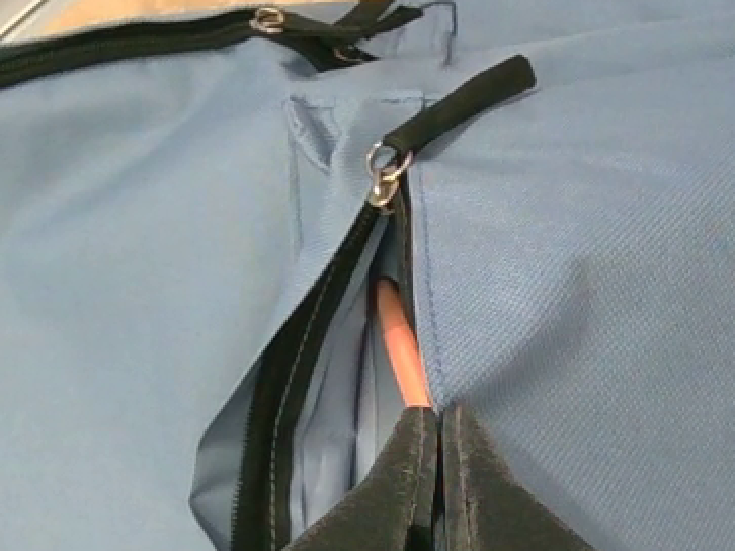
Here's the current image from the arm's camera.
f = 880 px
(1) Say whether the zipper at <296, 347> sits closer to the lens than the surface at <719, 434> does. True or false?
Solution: false
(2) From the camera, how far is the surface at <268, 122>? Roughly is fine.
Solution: 0.28 metres
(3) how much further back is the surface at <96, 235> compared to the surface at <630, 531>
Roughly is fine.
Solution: 0.12 metres
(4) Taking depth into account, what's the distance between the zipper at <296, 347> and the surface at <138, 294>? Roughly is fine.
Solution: 0.07 metres
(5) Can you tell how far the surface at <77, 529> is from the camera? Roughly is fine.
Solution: 0.28 metres
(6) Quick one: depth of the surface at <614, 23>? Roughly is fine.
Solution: 0.27 metres
